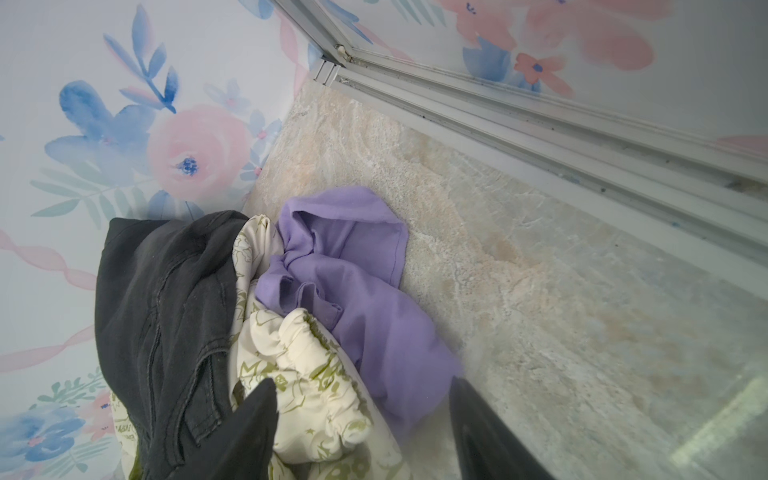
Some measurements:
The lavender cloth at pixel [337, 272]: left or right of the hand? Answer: left
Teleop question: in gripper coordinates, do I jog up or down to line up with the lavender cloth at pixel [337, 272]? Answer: down
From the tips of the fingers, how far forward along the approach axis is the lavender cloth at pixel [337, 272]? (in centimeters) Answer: about 14.1 centimeters
